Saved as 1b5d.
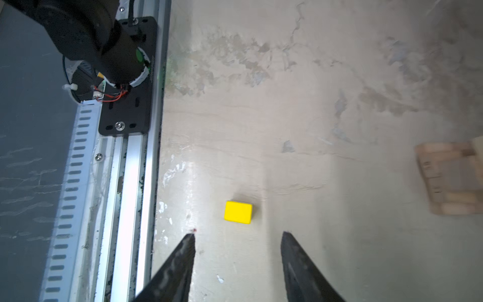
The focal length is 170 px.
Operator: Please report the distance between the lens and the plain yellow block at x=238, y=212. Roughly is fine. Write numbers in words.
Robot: Eighteen centimetres
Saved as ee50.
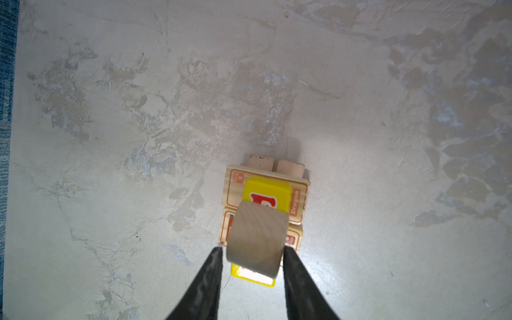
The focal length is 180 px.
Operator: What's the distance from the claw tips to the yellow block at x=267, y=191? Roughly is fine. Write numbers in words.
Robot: Four centimetres
